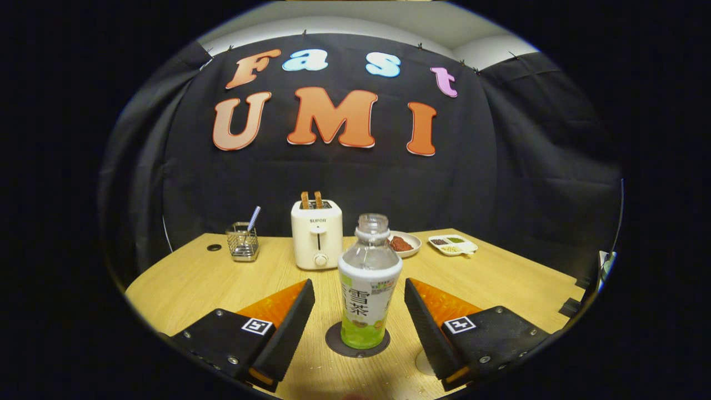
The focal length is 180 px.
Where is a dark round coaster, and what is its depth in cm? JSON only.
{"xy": [334, 342], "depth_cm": 16.1}
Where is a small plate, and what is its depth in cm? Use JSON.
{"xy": [455, 242], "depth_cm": 52.4}
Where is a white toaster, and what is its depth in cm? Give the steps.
Location: (317, 223)
Edge pixels: (292, 236), (342, 233)
Size in the image = √((342 - 292)² + (236 - 233)²) = 50 px
Real size ≈ 11.0 cm
Distance = focal length × real size / size in the image = 180 × 11.0 / 50 = 39.6 cm
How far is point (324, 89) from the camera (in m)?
0.577
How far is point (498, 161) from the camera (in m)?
0.833
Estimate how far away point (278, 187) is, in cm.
61.9
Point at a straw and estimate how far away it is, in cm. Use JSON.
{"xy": [258, 209], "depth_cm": 46.2}
